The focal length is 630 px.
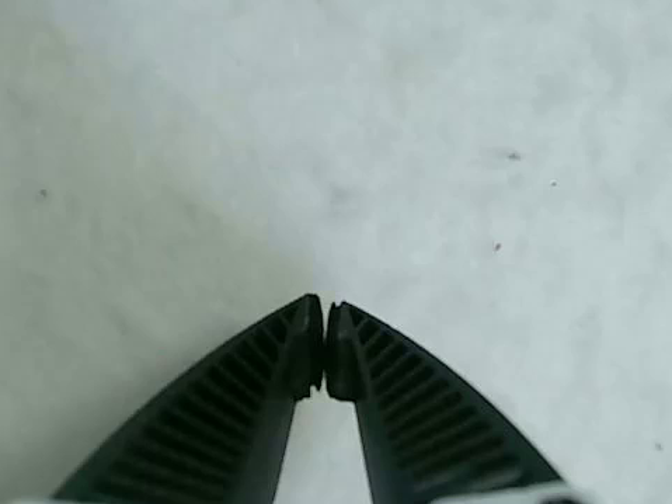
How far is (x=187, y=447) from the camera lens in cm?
9.6

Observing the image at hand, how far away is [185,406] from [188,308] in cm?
4.2

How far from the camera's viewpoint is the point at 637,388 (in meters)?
0.141

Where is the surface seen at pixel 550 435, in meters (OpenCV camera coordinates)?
(0.048, 0.041, 0.140)

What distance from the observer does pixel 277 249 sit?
0.145 metres

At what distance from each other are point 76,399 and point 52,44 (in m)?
0.080

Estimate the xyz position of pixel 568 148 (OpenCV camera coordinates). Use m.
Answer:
(0.056, -0.025, 0.148)

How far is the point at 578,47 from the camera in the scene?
5.94 inches

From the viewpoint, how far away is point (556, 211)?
0.479ft

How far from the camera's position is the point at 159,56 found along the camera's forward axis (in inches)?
5.87

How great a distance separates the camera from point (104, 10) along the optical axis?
15.0 cm

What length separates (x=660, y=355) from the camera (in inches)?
5.60

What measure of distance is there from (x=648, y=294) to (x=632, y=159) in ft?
0.106

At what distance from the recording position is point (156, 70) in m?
0.149

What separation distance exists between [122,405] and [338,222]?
62mm

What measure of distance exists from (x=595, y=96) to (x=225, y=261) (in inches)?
3.79

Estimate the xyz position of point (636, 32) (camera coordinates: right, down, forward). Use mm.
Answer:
(73, -54, 151)
